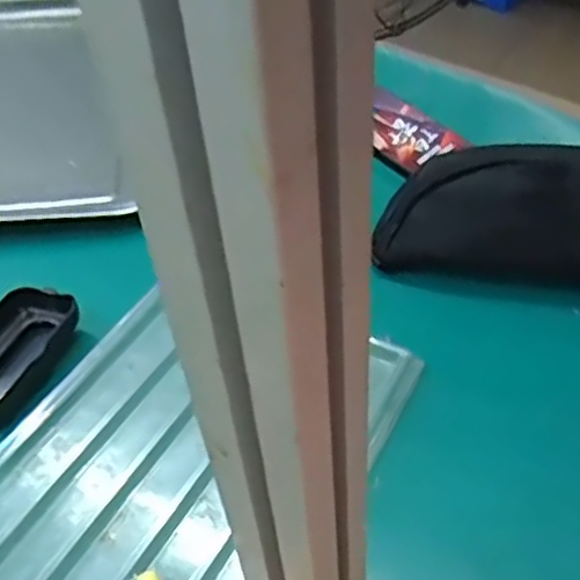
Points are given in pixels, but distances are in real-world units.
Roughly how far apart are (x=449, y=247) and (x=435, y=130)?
18.6 cm

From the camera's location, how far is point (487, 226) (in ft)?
1.708

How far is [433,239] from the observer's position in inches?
21.22

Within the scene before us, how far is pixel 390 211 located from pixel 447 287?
0.072 metres

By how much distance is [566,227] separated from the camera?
1.621ft

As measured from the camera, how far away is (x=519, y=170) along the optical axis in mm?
517

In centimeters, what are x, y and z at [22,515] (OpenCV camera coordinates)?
(-15.4, 13.4, 43.0)

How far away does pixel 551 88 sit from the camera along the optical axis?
98.49 inches

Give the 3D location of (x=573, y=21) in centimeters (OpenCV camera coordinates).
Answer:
(92.7, -85.0, 241.2)

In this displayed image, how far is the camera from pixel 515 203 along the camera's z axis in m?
0.514

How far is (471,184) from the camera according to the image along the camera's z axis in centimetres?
52.7

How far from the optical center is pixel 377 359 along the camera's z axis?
19.46 inches

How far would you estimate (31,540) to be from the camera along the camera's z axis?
421 mm

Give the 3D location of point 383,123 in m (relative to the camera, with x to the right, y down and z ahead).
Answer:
(0.091, -0.149, 0.701)
